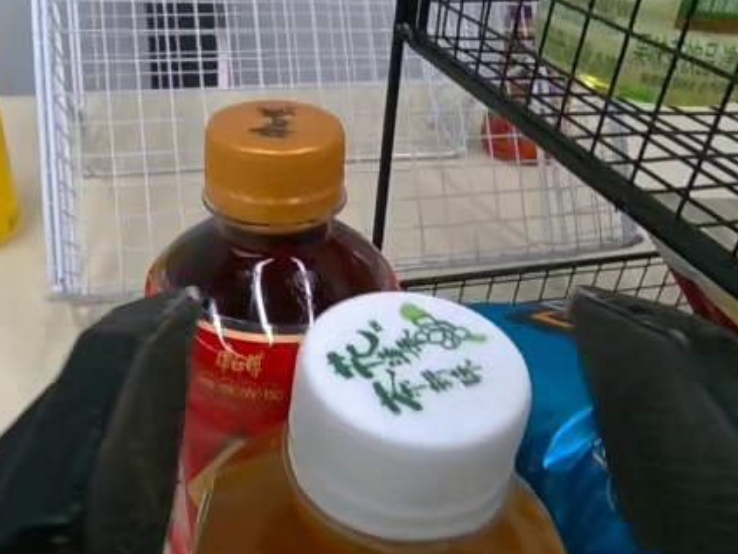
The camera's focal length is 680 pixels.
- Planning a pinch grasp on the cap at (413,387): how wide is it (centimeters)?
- 2.7 cm.
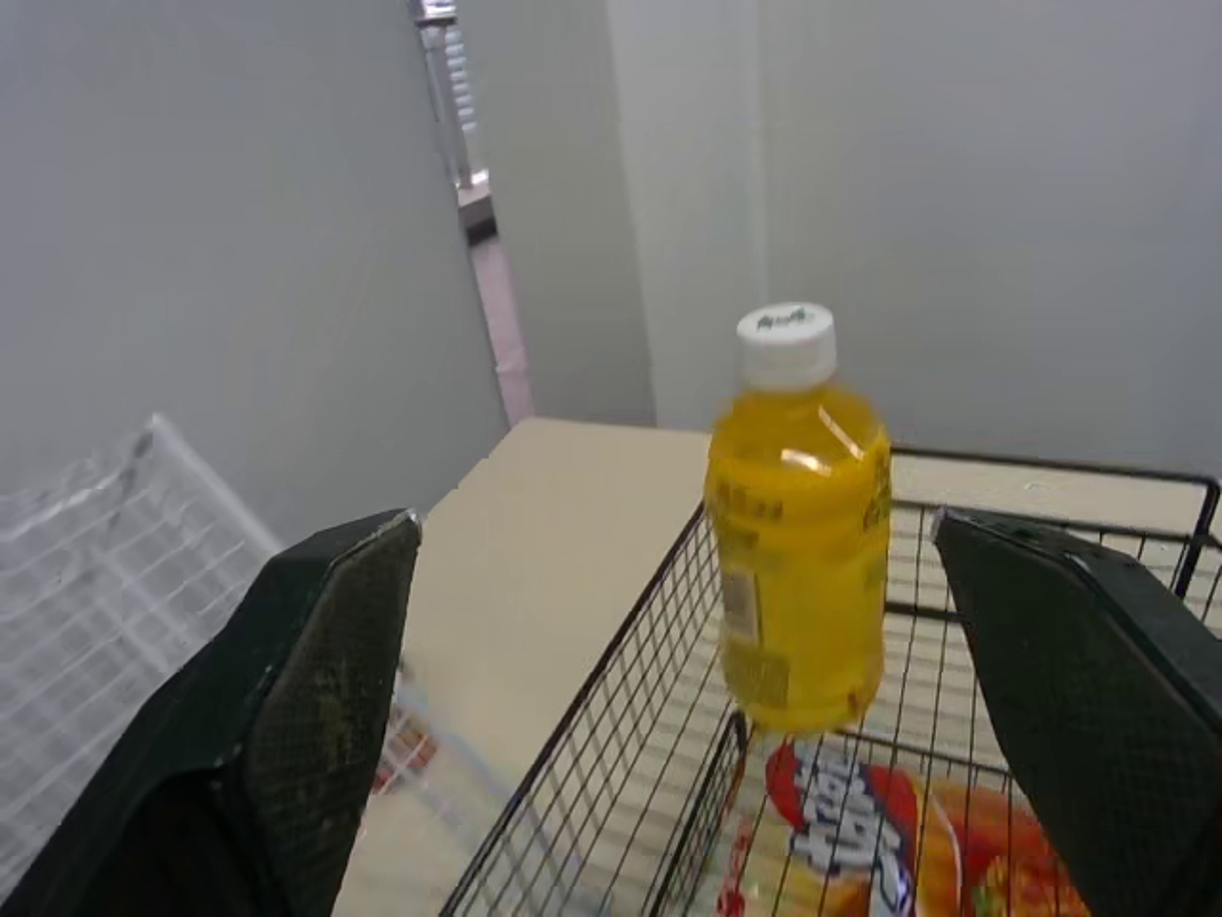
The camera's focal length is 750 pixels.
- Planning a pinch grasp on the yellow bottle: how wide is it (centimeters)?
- 5.6 cm.
